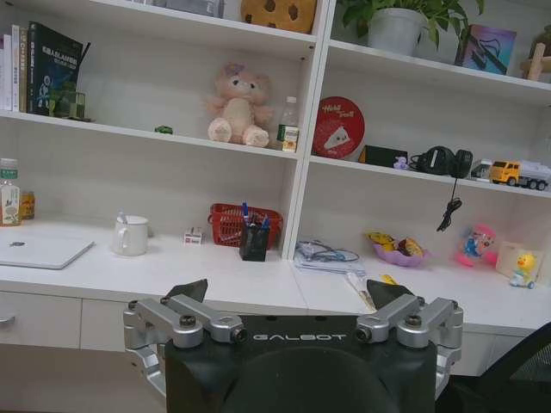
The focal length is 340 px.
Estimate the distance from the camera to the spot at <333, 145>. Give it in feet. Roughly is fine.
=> Maybe 4 ft.
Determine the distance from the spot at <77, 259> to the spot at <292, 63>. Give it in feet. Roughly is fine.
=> 3 ft
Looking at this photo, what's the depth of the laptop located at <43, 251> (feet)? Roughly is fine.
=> The laptop located at <43, 251> sits about 3 ft away.
